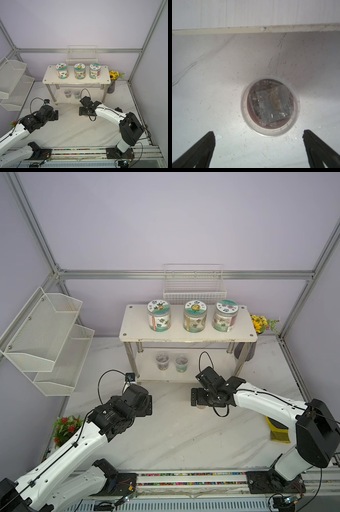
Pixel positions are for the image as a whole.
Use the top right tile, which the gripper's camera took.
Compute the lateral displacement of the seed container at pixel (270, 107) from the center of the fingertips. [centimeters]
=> Estimate: 1.3 centimeters right.
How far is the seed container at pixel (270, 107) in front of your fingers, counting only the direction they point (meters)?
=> Still 0.026 meters.
